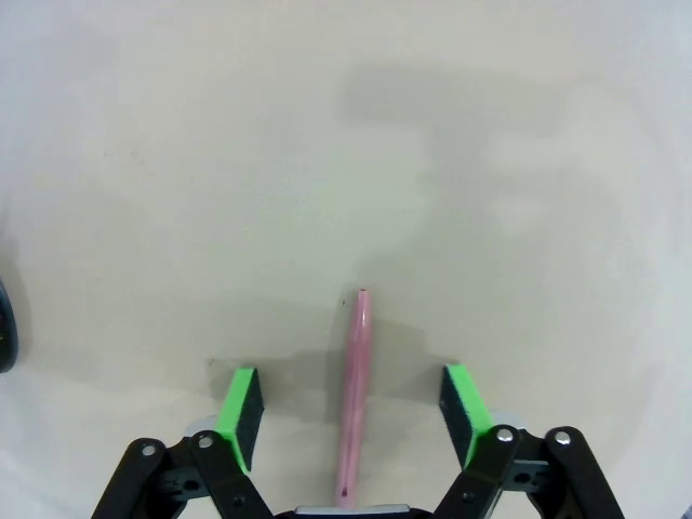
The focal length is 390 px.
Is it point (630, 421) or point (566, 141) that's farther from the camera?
Point (630, 421).
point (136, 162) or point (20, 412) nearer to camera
Point (136, 162).
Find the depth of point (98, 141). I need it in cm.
12.8 centimetres.
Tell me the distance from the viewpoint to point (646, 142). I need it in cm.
12.0 centimetres.
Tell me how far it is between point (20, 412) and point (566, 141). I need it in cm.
32.3 centimetres.
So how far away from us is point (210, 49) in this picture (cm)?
11.8 centimetres.
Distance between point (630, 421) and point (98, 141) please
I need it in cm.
28.6 centimetres.
